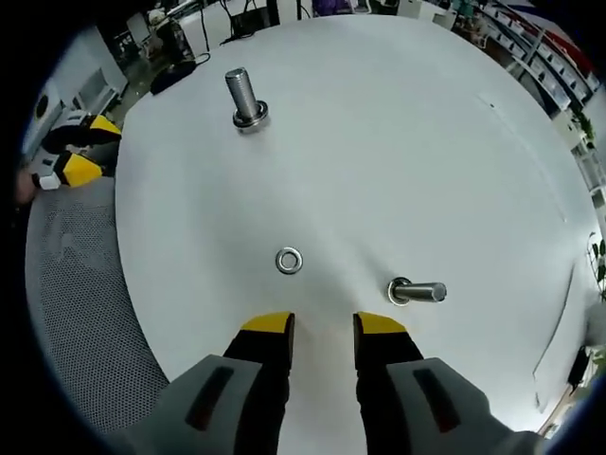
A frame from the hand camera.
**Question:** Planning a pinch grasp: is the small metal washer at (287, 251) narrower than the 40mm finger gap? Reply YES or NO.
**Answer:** YES

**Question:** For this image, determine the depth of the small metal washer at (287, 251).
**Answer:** 5.6in

